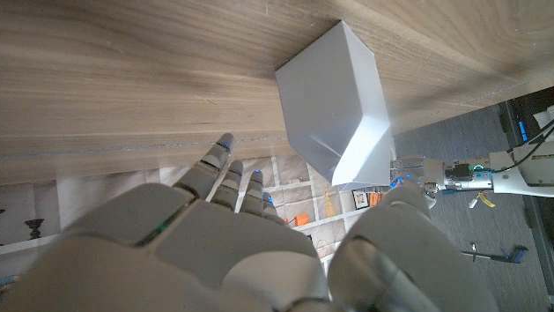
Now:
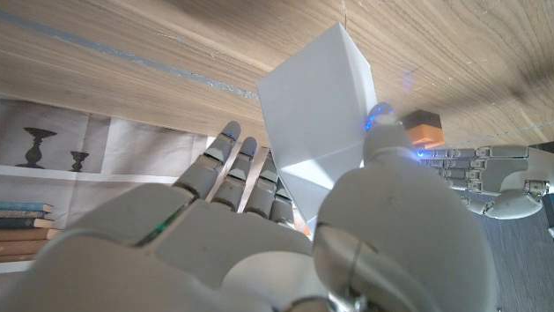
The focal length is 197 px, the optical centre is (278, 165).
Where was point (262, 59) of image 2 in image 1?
[159, 130]
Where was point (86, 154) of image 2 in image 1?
[41, 220]
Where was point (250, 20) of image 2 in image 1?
[123, 118]
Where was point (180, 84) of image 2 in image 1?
[99, 154]
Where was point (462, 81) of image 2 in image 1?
hidden
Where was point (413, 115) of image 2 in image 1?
hidden
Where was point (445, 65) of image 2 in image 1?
hidden
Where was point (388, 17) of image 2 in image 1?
[248, 92]
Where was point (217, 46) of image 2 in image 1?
[109, 133]
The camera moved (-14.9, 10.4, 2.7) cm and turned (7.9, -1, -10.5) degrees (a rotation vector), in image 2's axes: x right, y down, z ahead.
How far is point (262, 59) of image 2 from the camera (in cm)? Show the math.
Same point in image 1: (159, 130)
Lens distortion: small, but non-square pixels can throw off triangulation
Depth ~ 29.4 cm
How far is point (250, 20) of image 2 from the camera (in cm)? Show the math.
Same point in image 1: (123, 118)
Lens distortion: small, but non-square pixels can throw off triangulation
Depth ~ 23.4 cm
